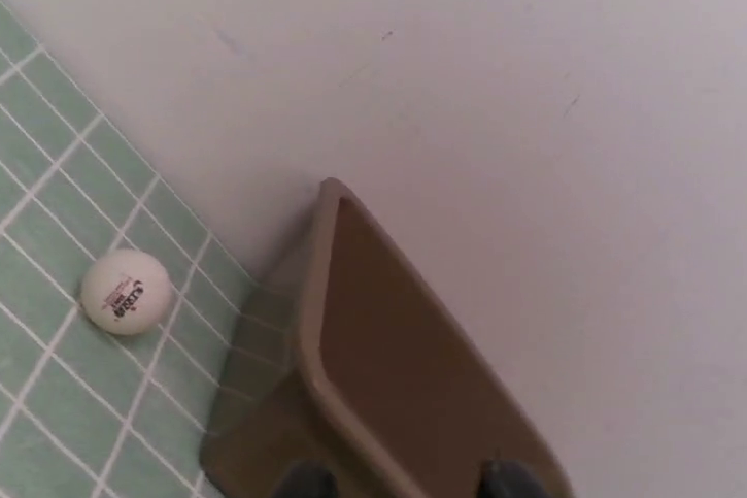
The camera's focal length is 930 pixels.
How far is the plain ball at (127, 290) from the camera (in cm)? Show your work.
Physical size ≈ 3.9 cm
Edges: (92, 320), (159, 264)
Apparent size = √((159 - 92)² + (320 - 264)²) = 87 px
Distance = focal length · physical size / apparent size = 930 · 3.9 / 87 = 41.7 cm
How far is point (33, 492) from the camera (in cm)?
34.7
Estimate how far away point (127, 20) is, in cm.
53.8
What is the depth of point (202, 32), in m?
0.54
